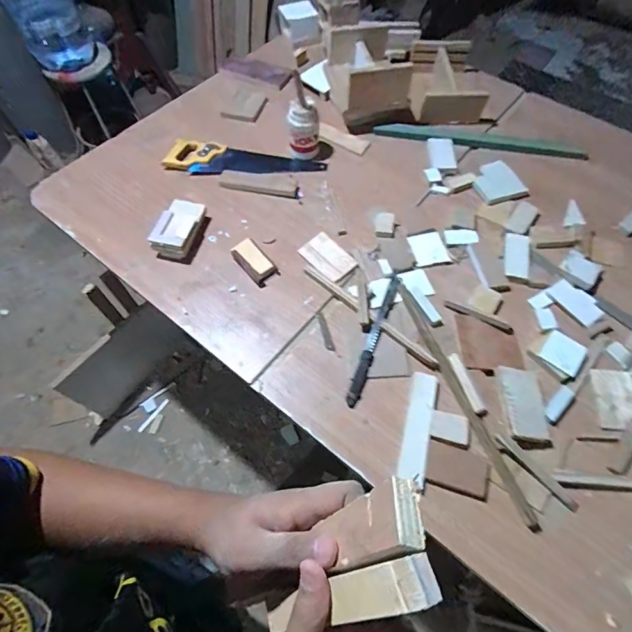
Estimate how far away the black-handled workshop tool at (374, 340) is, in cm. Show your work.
Edges: (396, 272), (349, 408)
Physical size across the view ~ 28.5 cm
Size in the image = sqrt((396 - 349)**2 + (408 - 272)**2) = 144 px
Focal length ~ 400 px
Depth = focal length * physical size / size in the image = 400 * 28.5 / 144 = 79.2 cm
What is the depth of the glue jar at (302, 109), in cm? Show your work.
Edges: (297, 70), (297, 159)
Physical size across the view ~ 22.0 cm
Size in the image = 159 - 70 = 89 px
Depth = focal length * physical size / size in the image = 400 * 22.0 / 89 = 98.9 cm
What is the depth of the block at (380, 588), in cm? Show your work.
Edges: (331, 613), (438, 583)
Physical size across the view ~ 6.0 cm
Size in the image = sqrt((438 - 331)**2 + (613 - 583)**2) = 111 px
Depth = focal length * physical size / size in the image = 400 * 6.0 / 111 = 21.6 cm
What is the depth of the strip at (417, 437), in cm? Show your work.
Edges: (424, 373), (409, 479)
Physical size across the view ~ 19.0 cm
Size in the image = sqrt((424 - 409)**2 + (479 - 373)**2) = 107 px
Depth = focal length * physical size / size in the image = 400 * 19.0 / 107 = 71.0 cm
